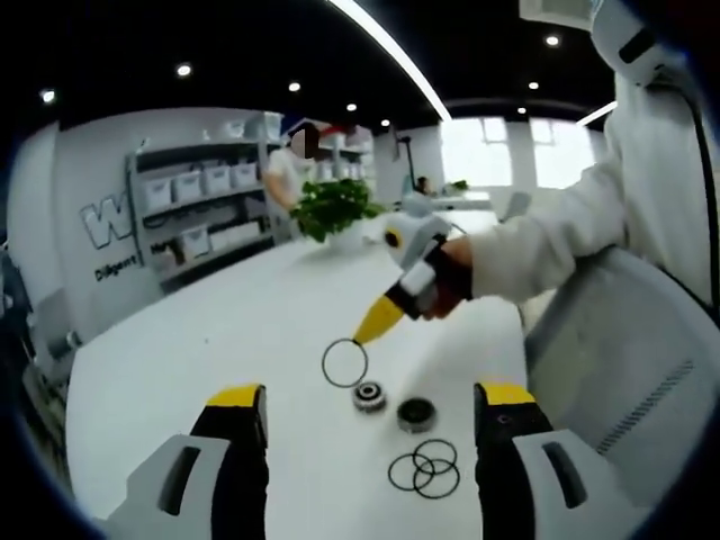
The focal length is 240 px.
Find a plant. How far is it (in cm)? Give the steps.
Location: (329, 207)
Edge pixels: (297, 220), (367, 186)
Span in the image = √((367 - 297)² + (220 - 186)²) = 78 px
Physical span ≈ 29.6 cm
Distance from the camera = focal length · physical span / span in the image = 240 · 29.6 / 78 = 91.1 cm
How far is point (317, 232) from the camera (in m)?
0.889
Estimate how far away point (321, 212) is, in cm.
84.5
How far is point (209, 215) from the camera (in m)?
2.277
